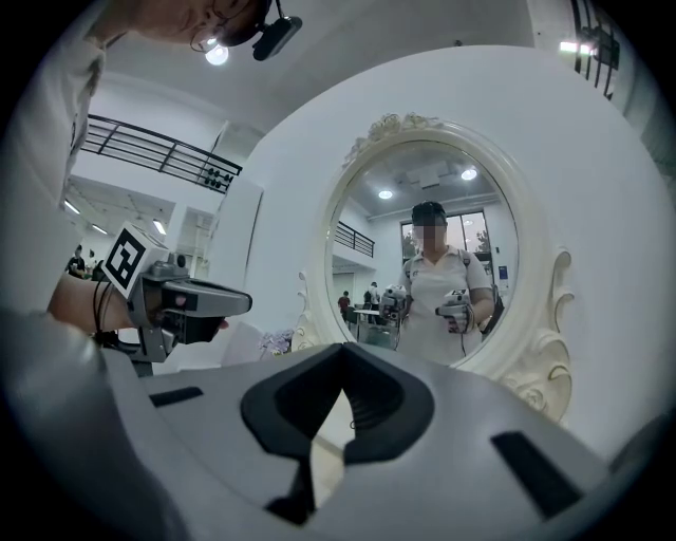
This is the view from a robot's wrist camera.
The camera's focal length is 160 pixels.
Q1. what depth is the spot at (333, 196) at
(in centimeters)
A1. 45.4 cm

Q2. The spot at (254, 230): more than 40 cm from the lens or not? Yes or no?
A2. yes

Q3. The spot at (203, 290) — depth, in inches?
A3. 5.6 in

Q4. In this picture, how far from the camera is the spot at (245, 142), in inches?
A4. 107.0 in

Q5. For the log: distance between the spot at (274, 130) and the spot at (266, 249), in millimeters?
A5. 1897 mm

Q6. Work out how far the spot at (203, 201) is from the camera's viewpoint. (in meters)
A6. 2.099 m

